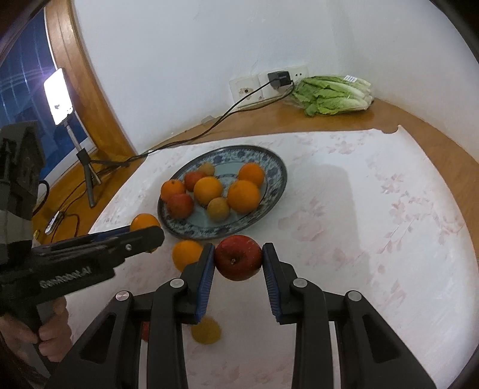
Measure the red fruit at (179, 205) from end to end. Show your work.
Physical size ≈ 3.4 cm
Opposite edges: (166, 207), (194, 204)
Size in pixels = √((194 − 166)² + (207 − 204)²) = 28 px
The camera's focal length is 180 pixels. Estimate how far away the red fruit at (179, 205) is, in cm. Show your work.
Depth = focal length × physical size ÷ size in pixels = 180 × 3.4 ÷ 28 = 21.9 cm
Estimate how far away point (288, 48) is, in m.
0.41
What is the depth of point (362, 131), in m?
0.27
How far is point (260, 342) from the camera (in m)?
0.11
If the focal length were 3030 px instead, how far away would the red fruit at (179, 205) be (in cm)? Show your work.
Depth = focal length × physical size ÷ size in pixels = 3030 × 3.4 ÷ 28 = 367.9 cm
